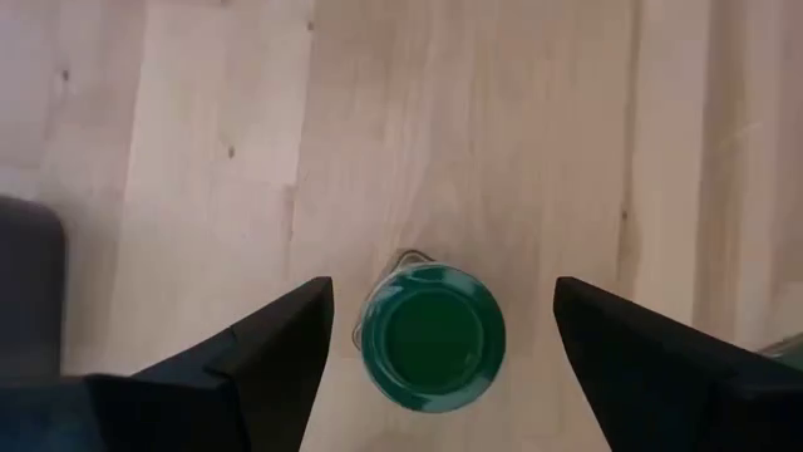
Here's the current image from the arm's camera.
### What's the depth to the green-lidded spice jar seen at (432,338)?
12.0 cm.

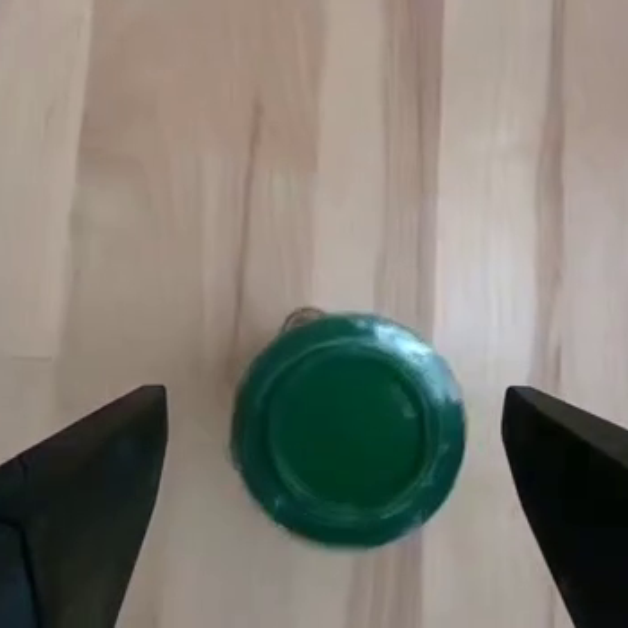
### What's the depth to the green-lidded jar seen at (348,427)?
11.0 cm.

